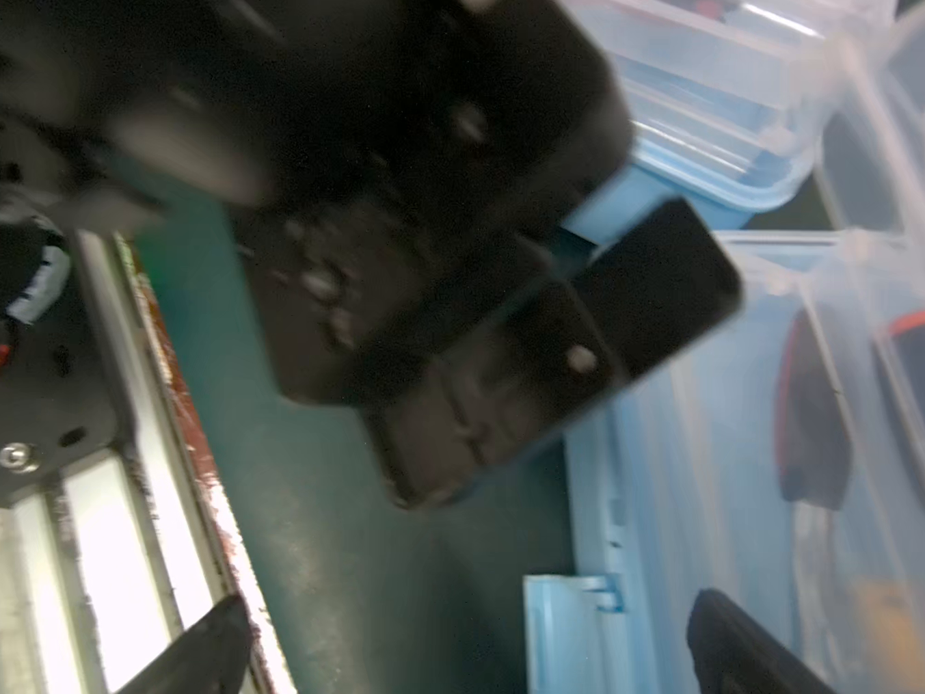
What 3D move, in the hand's own frame, puts the fingertips on the latch?
A) 4 cm to the right / 9 cm down / 5 cm forward
B) 4 cm to the left / 9 cm down / 5 cm forward
C) 4 cm to the left / 9 cm up / 5 cm forward
D) 4 cm to the right / 9 cm up / 5 cm forward
A) 4 cm to the right / 9 cm down / 5 cm forward
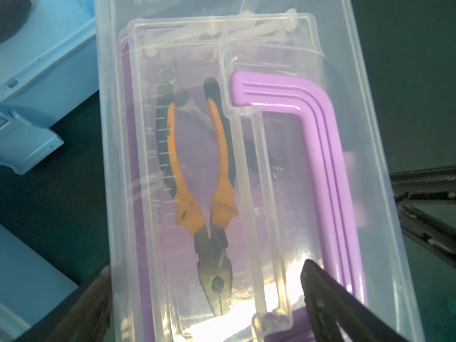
What 3D move, in the hand's own frame, puts the fingertips on the purple handle at (x=322, y=153)?
A) 6 cm to the right / 5 cm down / 3 cm forward
B) 6 cm to the left / 5 cm down / 3 cm forward
C) 6 cm to the left / 5 cm up / 3 cm forward
D) 6 cm to the right / 5 cm up / 3 cm forward
D) 6 cm to the right / 5 cm up / 3 cm forward
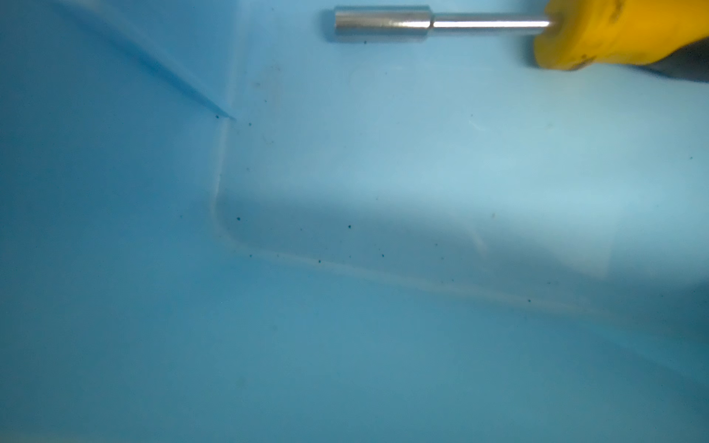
What 3D move, in the hand's own frame, puts the fingertips on the yellow-handled nut driver at (x=383, y=23)?
A) 1 cm to the right / 10 cm down / 3 cm forward
B) 1 cm to the right / 10 cm up / 3 cm forward
B) 1 cm to the right / 10 cm up / 3 cm forward
